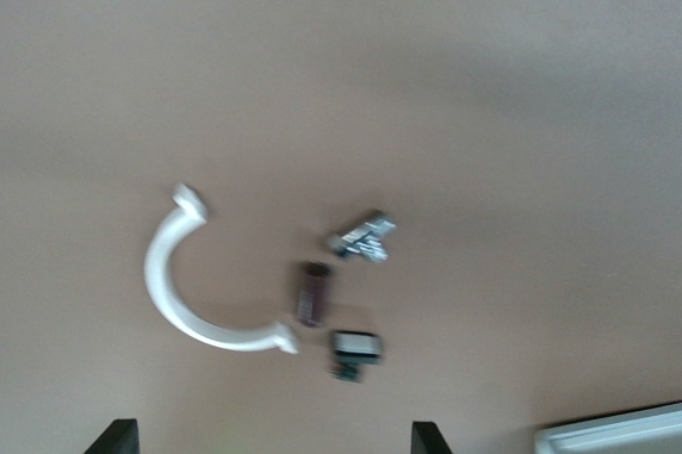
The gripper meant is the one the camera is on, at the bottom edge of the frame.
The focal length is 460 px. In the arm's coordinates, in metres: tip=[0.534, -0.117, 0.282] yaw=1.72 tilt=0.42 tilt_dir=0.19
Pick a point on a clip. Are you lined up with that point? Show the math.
Clip: at (163, 286)
Spot straight below the gripper: (284, 187)
Offset right in the picture ≈ -0.123 m
Offset up in the picture ≈ -0.096 m
Picture right, in the arm's axes = (cos(yaw), sin(yaw)) = (cos(1.72), sin(1.72)) = (-0.149, 0.989)
Picture up, in the arm's axes = (-sin(yaw), cos(yaw)) = (-0.989, -0.149)
Move = offset right × picture right + offset up × picture up = -0.123 × (-0.149, 0.989) + (-0.096) × (-0.989, -0.149) = (0.113, -0.107) m
New position = tip + move = (0.534, -0.117) + (0.113, -0.107) = (0.647, -0.224) m
Distance to move = √(0.113² + (-0.107)²) = 0.156 m
Lined up (within 0.02 m)? 0.156 ≥ 0.02, so no
